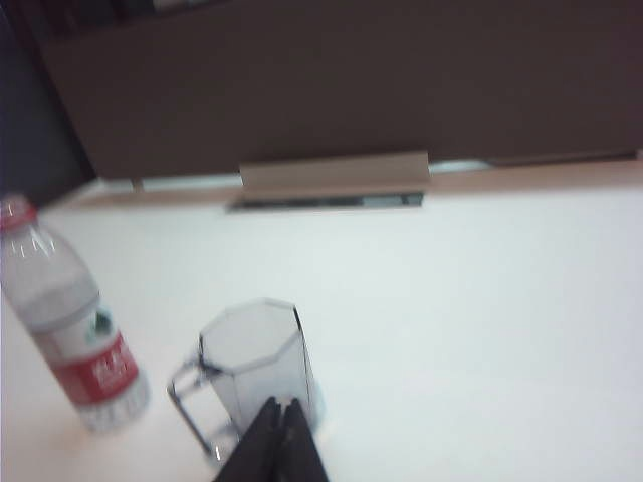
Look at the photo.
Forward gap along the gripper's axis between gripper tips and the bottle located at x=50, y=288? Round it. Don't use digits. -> Nine inches.
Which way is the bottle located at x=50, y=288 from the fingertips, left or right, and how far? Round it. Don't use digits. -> Left: eight inches.
